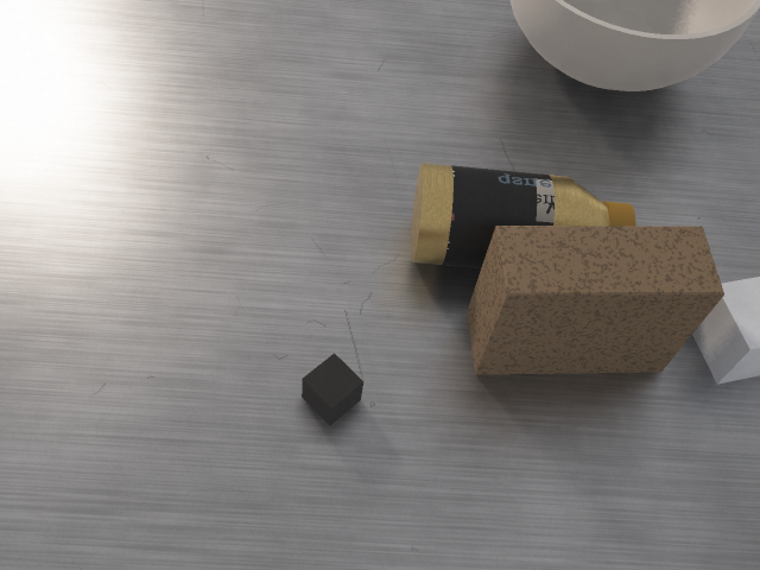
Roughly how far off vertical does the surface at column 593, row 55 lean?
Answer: 9°.
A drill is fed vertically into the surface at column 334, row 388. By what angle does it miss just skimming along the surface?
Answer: 90°.
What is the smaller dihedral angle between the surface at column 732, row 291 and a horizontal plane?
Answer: 0°.
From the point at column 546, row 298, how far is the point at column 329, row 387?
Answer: 4.2 inches.
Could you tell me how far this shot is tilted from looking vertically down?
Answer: 33°.
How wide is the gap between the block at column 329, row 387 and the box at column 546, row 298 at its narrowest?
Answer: 2.3 inches.
